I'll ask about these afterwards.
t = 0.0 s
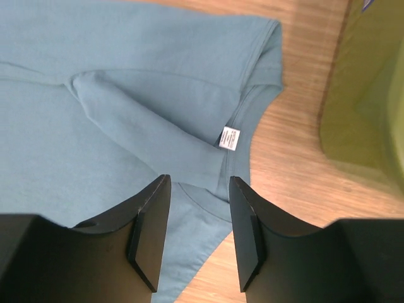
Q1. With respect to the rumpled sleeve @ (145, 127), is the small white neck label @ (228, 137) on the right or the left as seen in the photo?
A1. right

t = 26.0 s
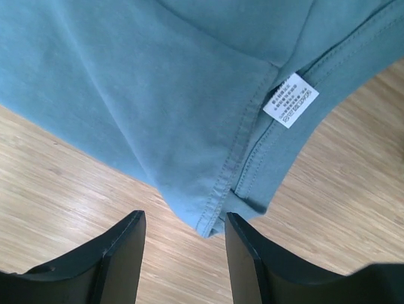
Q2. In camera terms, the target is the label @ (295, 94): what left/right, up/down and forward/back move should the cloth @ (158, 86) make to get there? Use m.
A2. 0.076 to the right, 0.005 down and 0.004 back

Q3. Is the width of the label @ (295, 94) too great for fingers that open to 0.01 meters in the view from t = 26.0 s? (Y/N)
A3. Y.

